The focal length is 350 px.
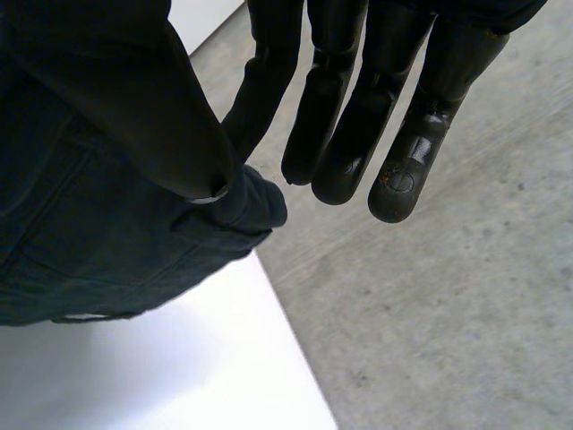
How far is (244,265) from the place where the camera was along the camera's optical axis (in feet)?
2.033

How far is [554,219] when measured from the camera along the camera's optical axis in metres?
0.480

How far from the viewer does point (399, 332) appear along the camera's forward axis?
54.9cm

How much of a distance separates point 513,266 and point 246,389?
401mm

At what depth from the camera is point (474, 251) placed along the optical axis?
0.518 meters

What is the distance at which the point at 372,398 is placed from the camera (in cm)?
55.3

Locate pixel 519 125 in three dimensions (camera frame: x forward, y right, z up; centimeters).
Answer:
(51.5, 34.8, 12.7)

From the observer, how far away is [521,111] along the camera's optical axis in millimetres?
517

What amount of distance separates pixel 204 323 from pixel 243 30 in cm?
65.3

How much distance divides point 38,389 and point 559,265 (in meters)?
0.594

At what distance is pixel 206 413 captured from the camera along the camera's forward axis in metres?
0.364

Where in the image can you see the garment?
(90, 206)

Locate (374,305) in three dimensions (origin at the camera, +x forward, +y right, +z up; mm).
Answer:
(573, 148, -152)

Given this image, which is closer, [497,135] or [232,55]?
[497,135]

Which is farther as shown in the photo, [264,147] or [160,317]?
[264,147]

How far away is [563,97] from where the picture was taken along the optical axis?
19.50 inches

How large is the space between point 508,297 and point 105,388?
50.6cm

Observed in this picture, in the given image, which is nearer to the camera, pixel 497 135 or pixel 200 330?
pixel 200 330
